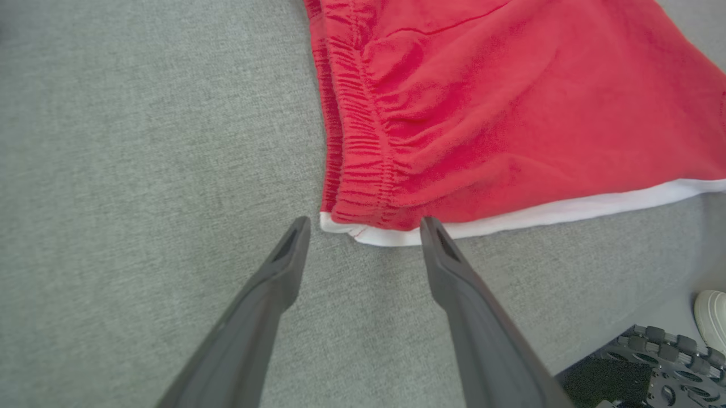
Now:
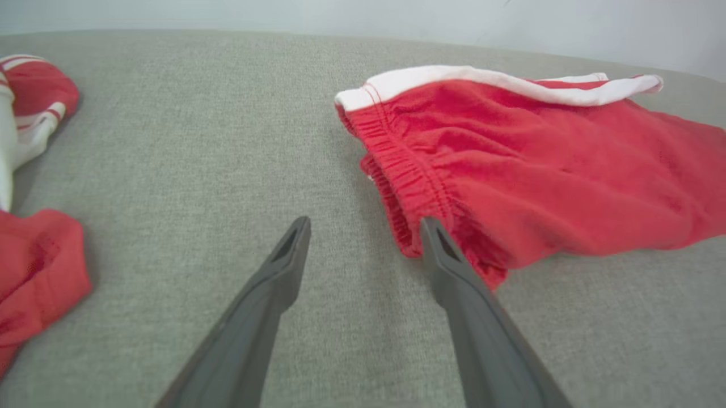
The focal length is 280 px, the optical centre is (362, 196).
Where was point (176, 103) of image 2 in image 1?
out of view
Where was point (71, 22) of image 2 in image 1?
out of view
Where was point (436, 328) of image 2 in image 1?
[296, 35]
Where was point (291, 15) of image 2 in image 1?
out of view
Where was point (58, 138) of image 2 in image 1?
out of view
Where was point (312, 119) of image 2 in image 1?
out of view
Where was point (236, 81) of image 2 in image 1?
out of view
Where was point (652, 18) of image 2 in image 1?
out of view
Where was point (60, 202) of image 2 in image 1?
out of view
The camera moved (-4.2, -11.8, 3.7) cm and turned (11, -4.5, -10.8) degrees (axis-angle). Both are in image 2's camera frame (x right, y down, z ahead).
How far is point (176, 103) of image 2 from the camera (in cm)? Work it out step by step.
Match in image 1: out of view, so can't triangulate
Depth by eye: about 17.4 cm
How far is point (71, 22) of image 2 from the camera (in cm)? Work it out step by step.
Match in image 1: out of view, so can't triangulate
Depth by eye: about 33.2 cm
